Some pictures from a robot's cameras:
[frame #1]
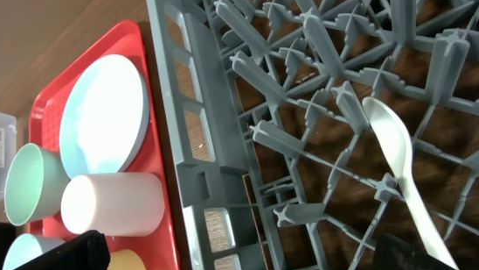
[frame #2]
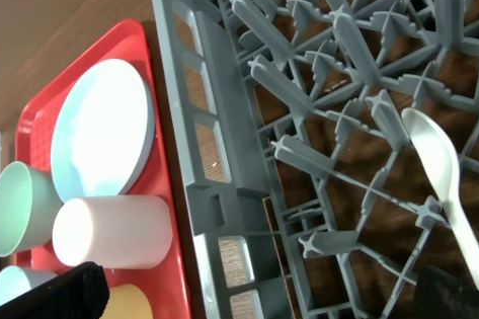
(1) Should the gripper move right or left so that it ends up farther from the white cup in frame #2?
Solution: right
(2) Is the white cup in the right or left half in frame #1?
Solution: left
